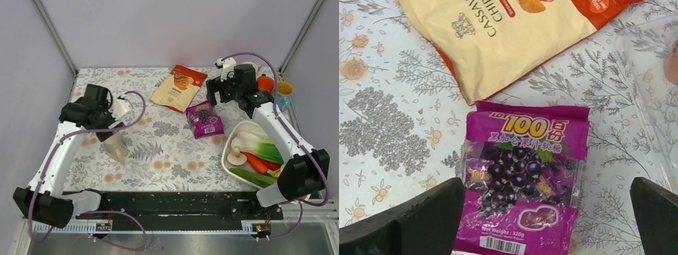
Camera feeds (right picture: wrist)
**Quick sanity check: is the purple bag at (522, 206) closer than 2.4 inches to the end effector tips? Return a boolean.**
false

